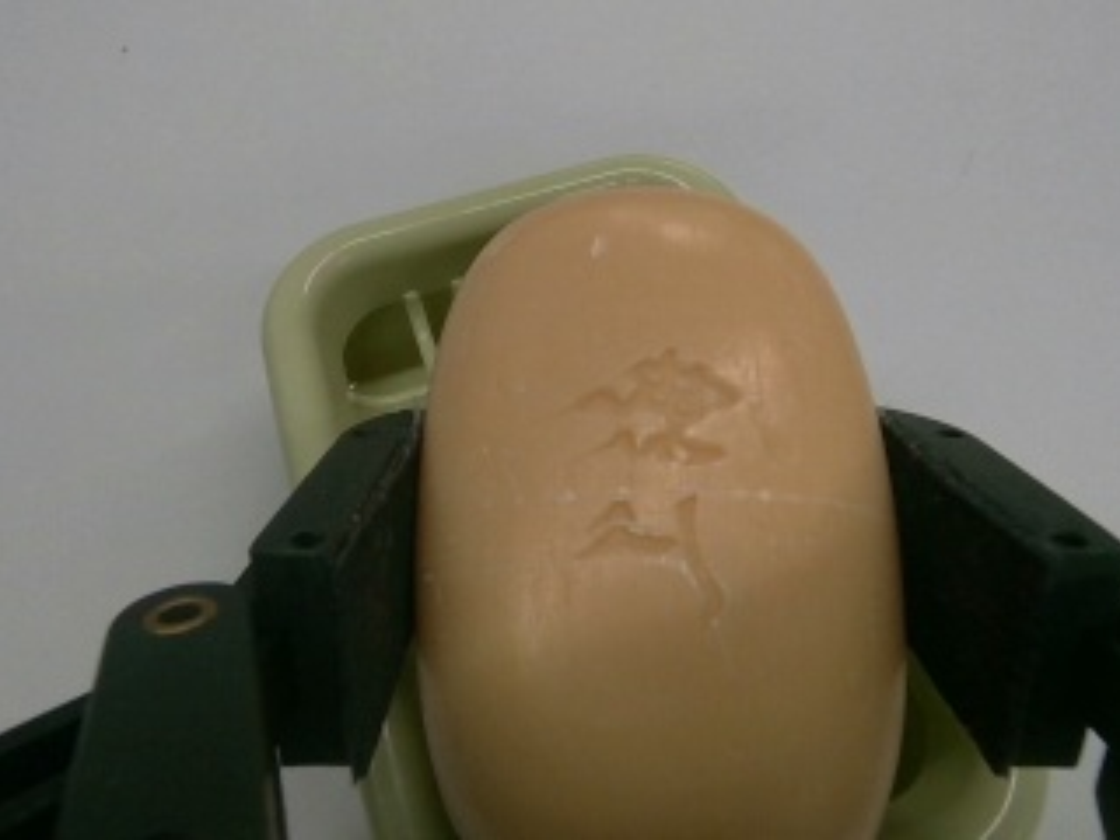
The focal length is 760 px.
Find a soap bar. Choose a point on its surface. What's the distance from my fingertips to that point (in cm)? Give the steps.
Where the fingertips would meet: at (636, 463), depth ≈ 11.2 cm
Soap bar: at (663, 652), depth ≈ 7.1 cm
Ahead = object depth - fingertip depth = 7.1 - 11.2 = -4.1 cm
Right of the fingertips ≈ -0.1 cm
Down from the fingertips ≈ 1.5 cm
Straight-line distance = √(ahead² + right² + down²) = √((-4.1)² + (-0.1)² + 1.5²) = 4.4 cm
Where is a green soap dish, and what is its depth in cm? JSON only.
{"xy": [362, 288], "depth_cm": 12.9}
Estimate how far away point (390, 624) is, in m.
0.08
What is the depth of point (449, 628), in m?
0.08
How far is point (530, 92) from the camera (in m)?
0.19
